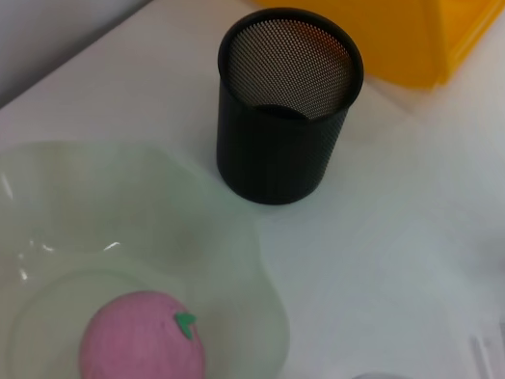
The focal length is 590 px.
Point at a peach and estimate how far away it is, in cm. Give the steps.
Position in the image: (144, 350)
Endpoints: (79, 351), (203, 351)
Span in the image = 203 - 79 = 124 px
Physical span ≈ 6.3 cm
Distance from the camera = focal length · physical span / span in the image = 590 · 6.3 / 124 = 30.0 cm
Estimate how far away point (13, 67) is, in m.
0.419
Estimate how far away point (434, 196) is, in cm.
42.1
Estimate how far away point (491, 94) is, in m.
0.471
